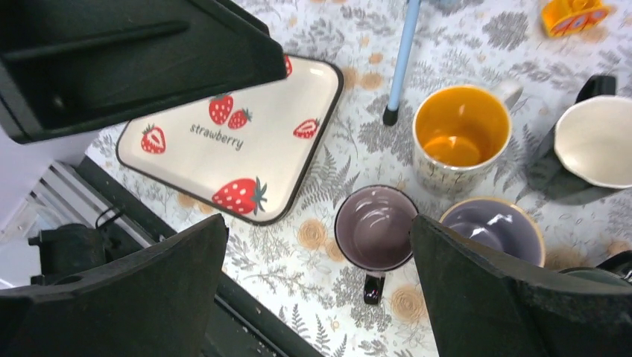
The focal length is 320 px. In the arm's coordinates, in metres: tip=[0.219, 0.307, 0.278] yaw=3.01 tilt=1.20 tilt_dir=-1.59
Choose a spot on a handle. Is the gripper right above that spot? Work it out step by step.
Handle: pixel (507, 89)
Spot straight below the gripper: (381, 260)
Offset right in the image ≈ 0.141 m
Offset up in the image ≈ 0.151 m
Image right, in the arm's axes = (cos(yaw), sin(yaw)) = (cos(3.01), sin(3.01)) = (-0.991, 0.131)
Image up, in the arm's axes = (-sin(yaw), cos(yaw)) = (-0.131, -0.991)
Move = offset right × image right + offset up × image up = 0.141 × (-0.991, 0.131) + 0.151 × (-0.131, -0.991) = (-0.160, -0.131) m
Goal = tip + move = (0.219, 0.307) + (-0.160, -0.131) = (0.059, 0.176) m
Length of the move = √((-0.160)² + (-0.131)²) = 0.207 m
Lined up (within 0.02 m)? 0.207 ≥ 0.02, so no
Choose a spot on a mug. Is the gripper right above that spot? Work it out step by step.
Mug: pixel (375, 215)
Spot straight below the gripper: (381, 260)
Offset right in the image ≈ -0.003 m
Offset up in the image ≈ 0.056 m
Image right, in the arm's axes = (cos(yaw), sin(yaw)) = (cos(3.01), sin(3.01)) = (-0.991, 0.131)
Image up, in the arm's axes = (-sin(yaw), cos(yaw)) = (-0.131, -0.991)
Move = offset right × image right + offset up × image up = -0.003 × (-0.991, 0.131) + 0.056 × (-0.131, -0.991) = (-0.004, -0.056) m
Goal = tip + move = (0.219, 0.307) + (-0.004, -0.056) = (0.215, 0.251) m
Length of the move = √((-0.004)² + (-0.056)²) = 0.056 m
Lined up (within 0.02 m)? 0.056 ≥ 0.02, so no
